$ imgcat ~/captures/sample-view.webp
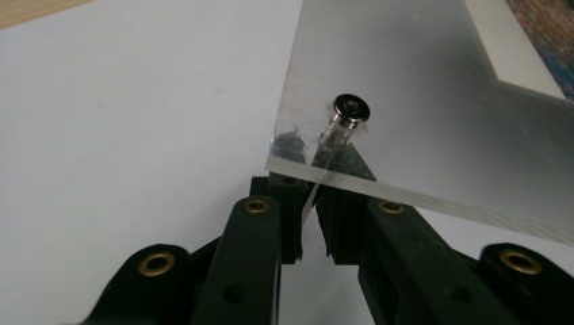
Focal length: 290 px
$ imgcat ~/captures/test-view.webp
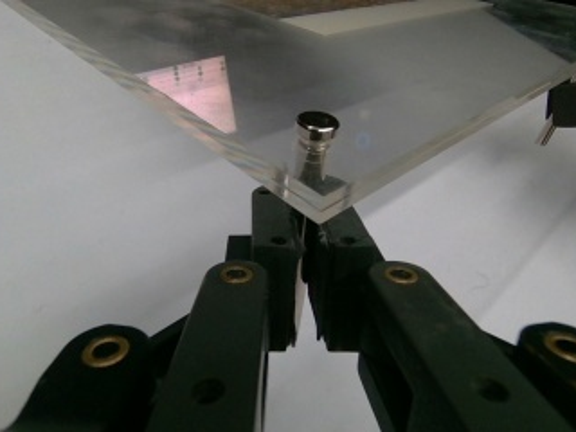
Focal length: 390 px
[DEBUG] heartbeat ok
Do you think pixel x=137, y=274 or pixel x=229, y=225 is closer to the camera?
It looks like pixel x=137, y=274 is nearer.
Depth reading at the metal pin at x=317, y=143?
Estimated at 8.5 centimetres.
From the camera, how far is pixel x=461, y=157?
The camera is 26.7 centimetres from pixel x=461, y=157.
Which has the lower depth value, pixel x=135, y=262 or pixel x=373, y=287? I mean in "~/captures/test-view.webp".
Pixel x=373, y=287, it seems.
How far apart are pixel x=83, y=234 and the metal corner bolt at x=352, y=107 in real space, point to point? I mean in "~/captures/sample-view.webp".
I get 11.6 centimetres.
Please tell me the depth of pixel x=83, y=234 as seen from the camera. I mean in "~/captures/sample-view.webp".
Around 11.9 centimetres.
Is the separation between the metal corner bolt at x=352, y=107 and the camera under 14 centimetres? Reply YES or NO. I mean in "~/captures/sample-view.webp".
YES
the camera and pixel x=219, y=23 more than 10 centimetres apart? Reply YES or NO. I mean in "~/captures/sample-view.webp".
YES
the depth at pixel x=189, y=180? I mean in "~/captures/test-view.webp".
Depth: 18.1 centimetres.
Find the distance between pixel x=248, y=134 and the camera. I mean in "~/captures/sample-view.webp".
Roughly 15.2 centimetres from the viewpoint.
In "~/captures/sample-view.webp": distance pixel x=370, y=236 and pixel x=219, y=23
Approximately 19.4 centimetres.
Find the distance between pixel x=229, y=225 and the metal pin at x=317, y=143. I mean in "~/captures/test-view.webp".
My estimate is 9.5 centimetres.
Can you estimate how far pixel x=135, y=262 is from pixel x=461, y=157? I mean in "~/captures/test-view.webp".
Somewhere around 21.9 centimetres.
